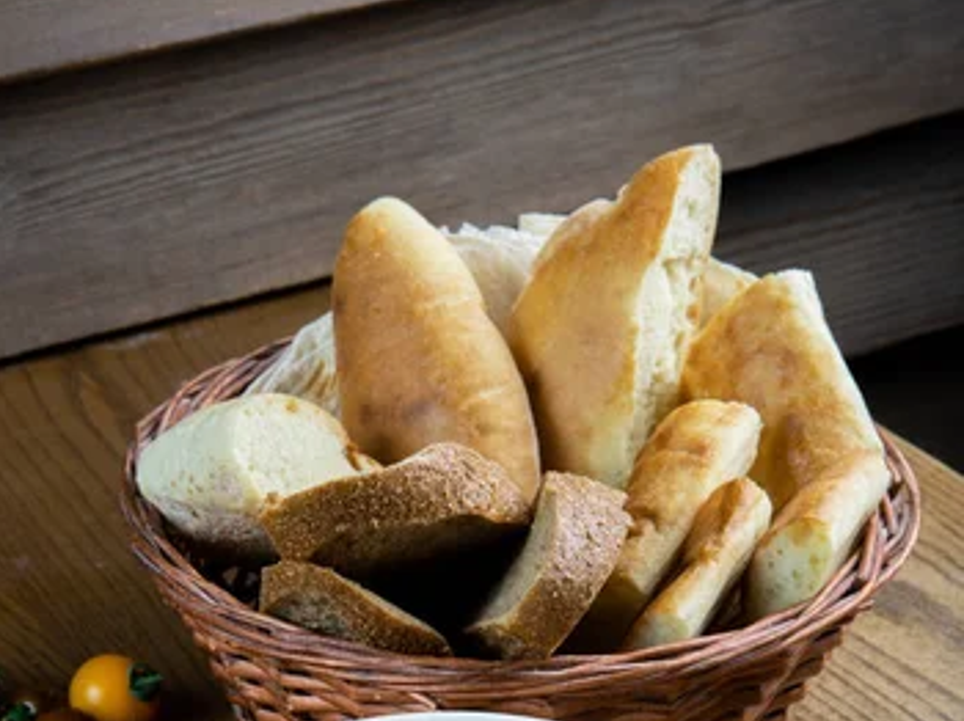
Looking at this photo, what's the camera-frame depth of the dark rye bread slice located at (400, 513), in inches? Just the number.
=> 31.7
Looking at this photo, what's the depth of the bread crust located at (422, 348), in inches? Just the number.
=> 34.7
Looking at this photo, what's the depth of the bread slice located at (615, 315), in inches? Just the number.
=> 34.5
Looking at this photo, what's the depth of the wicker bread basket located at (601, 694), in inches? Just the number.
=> 31.5
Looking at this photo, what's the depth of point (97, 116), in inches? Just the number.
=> 45.8
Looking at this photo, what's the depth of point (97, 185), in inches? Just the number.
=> 46.6
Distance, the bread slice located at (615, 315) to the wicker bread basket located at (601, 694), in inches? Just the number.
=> 5.6
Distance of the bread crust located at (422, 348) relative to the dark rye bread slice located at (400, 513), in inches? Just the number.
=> 3.8
